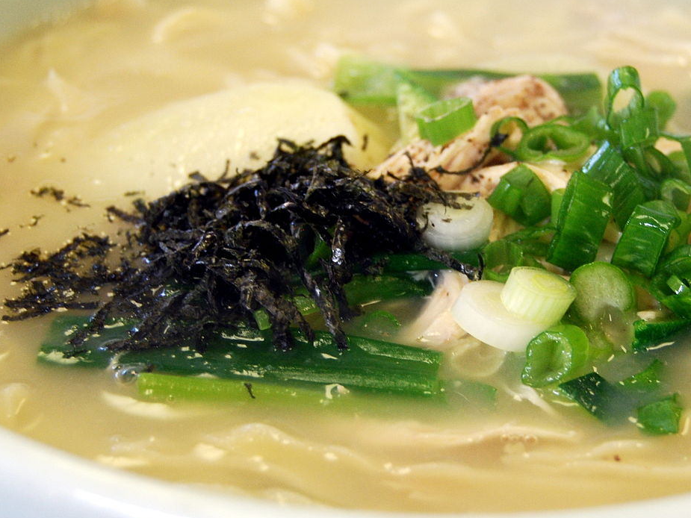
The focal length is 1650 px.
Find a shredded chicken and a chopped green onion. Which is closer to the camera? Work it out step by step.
Shredded chicken: pixel (477, 138), depth: about 28.7 cm
Chopped green onion: pixel (256, 359), depth: about 24.6 cm
Compare the depths: 24.6 < 28.7
Closer: chopped green onion
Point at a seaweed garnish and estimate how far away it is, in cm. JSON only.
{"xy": [234, 252], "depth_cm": 24.7}
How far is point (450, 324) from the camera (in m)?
0.256
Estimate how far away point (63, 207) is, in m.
0.285
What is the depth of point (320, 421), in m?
0.241
